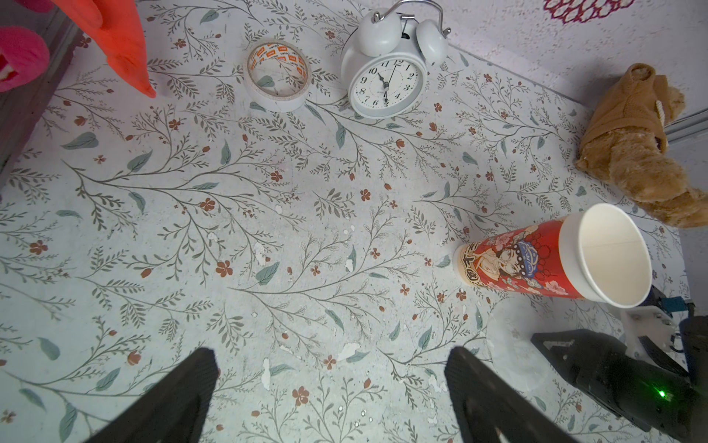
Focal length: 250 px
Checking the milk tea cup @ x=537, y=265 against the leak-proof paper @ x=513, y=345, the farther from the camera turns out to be the leak-proof paper.
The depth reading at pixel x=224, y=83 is 0.33 meters.
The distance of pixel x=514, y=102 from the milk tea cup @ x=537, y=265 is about 0.35 meters.
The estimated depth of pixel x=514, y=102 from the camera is 0.46 meters.
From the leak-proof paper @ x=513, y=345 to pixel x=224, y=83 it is 0.53 meters.
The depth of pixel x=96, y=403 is 0.24 meters.
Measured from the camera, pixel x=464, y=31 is 0.48 meters away.
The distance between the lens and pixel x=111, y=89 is 0.30 meters.
